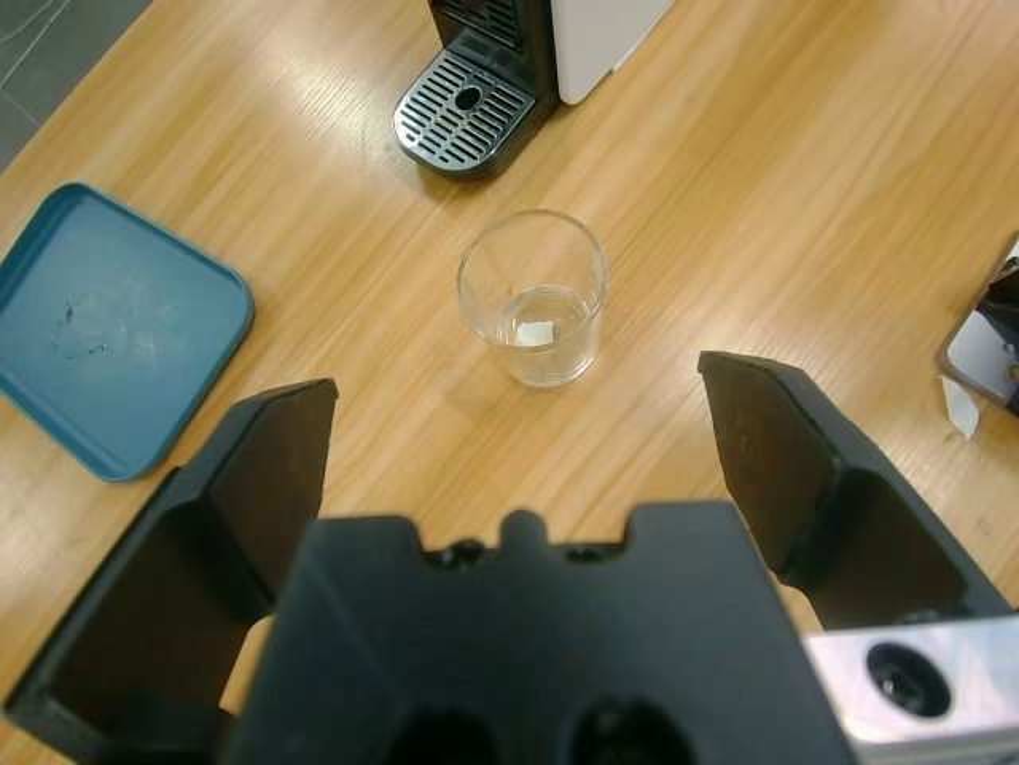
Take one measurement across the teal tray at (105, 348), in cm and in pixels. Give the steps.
True size ≈ 17.1 cm
Opposite edges: (40, 424), (167, 233)
Size in pixels = √((167 - 40)² + (424 - 233)²) = 229 px
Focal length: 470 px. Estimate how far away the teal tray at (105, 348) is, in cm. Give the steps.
Distance from the camera = focal length · true size / size in pixels = 470 · 17.1 / 229 = 35.1 cm
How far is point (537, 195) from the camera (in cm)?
32.3
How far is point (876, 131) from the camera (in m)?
0.295
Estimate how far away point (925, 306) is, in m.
0.272
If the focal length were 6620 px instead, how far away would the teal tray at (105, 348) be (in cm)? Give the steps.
Distance from the camera = focal length · true size / size in pixels = 6620 · 17.1 / 229 = 494.3 cm
